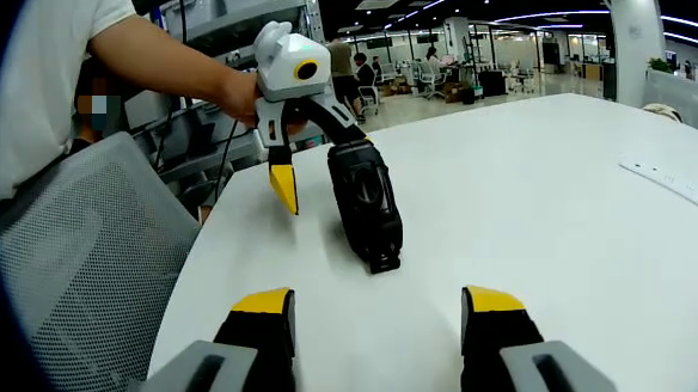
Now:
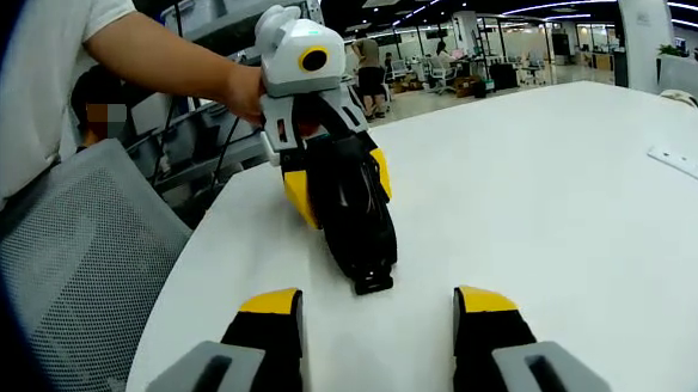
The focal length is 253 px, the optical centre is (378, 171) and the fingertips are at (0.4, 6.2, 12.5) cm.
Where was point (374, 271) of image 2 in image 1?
[386, 255]
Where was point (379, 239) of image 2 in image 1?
[385, 228]
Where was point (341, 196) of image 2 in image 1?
[364, 194]
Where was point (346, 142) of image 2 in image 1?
[362, 150]
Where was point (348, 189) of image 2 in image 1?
[369, 188]
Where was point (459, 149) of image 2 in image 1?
[452, 156]
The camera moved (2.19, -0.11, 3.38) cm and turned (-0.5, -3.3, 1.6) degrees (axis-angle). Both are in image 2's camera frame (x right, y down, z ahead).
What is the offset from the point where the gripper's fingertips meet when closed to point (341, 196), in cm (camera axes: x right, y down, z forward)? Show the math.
In image 1: (364, 194)
Lens distortion: small
With the camera's turn undone = (364, 194) rotated by (0.5, 3.3, -1.6) degrees = (379, 192)
Shift in x = 379 - 341 = 38 px
Pixels from centre = 379 - 378 = 1 px
Depth = (focal length * move right - pixels from centre * move ahead) / shift = (253 * 2.19 - 1 * 3.38) / 38 = (554.07 - 3.38) / 38 = 550.69 / 38 = 14.5 cm
Right of the camera = (x - centre x) * depth / focal length = (341 - 378) * 14.5 / 253 = -2.1 cm
Down from the camera = (y - centre y) * depth / focal length = (196 - 171) * 14.5 / 253 = 1.4 cm
From the fingertips = (right, down, depth) - fingertips = (-2.1, 1.4, 14.5) - (0.4, 6.2, 12.5) = (-2.5, -4.8, 2.0) cm
Between the fingers? no
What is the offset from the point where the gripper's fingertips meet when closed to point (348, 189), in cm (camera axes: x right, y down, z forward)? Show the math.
In image 1: (369, 188)
Lens distortion: small
With the camera's turn undone = (369, 188) rotated by (0.5, 3.3, -1.6) degrees = (384, 186)
Shift in x = 384 - 348 = 36 px
Pixels from centre = 384 - 378 = 6 px
Depth = (focal length * move right - pixels from centre * move ahead) / shift = (253 * 2.19 - 6 * 3.38) / 36 = (554.07 - 20.28) / 36 = 533.79 / 36 = 14.8 cm
Right of the camera = (x - centre x) * depth / focal length = (348 - 378) * 14.8 / 253 = -1.8 cm
Down from the camera = (y - centre y) * depth / focal length = (189 - 171) * 14.8 / 253 = 1.1 cm
From the fingertips = (right, down, depth) - fingertips = (-1.8, 1.1, 14.8) - (0.4, 6.2, 12.5) = (-2.2, -5.1, 2.3) cm
Between the fingers? no
